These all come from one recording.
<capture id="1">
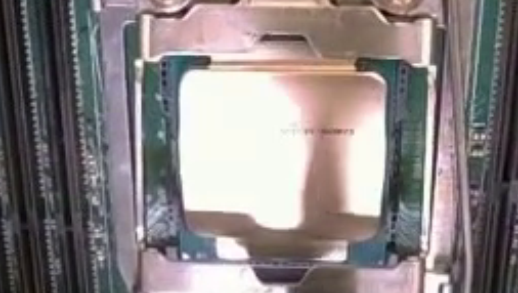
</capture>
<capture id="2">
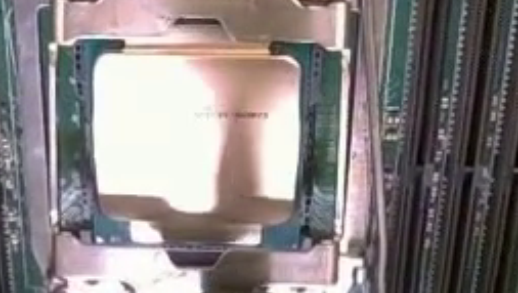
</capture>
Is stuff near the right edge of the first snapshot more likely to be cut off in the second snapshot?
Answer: No.
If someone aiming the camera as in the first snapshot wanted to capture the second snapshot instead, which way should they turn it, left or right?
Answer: Right.
